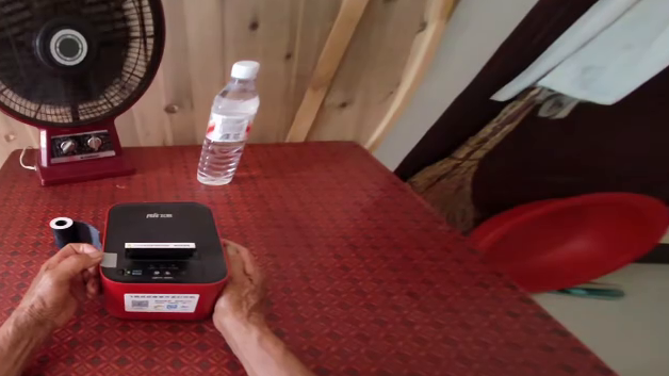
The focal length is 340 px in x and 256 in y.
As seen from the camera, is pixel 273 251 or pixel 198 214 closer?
pixel 198 214

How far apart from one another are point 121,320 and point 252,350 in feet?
0.464

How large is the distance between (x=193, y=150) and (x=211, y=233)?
442 mm

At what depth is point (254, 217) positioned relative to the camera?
0.576 metres

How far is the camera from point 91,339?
0.275 m

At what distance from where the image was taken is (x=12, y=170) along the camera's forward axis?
51.4cm

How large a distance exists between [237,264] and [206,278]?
0.056 meters

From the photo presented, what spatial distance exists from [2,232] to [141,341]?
311 millimetres

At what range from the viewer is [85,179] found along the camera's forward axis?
54.9 centimetres

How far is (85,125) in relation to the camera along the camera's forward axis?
0.547 metres

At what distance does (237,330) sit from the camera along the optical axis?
0.319 m

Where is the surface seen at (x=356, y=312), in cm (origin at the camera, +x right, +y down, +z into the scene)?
(3.8, 18.3, 45.6)

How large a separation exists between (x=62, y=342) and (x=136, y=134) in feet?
2.300

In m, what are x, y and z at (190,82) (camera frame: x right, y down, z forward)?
(-0.264, -0.311, 0.796)

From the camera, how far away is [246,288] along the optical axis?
33.9 cm

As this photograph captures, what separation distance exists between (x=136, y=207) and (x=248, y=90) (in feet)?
0.929

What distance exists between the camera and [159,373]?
0.902ft

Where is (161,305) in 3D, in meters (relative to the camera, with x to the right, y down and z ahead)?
(-0.132, 0.141, 0.300)

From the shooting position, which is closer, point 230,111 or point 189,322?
point 189,322

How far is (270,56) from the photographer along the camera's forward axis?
84.2 centimetres
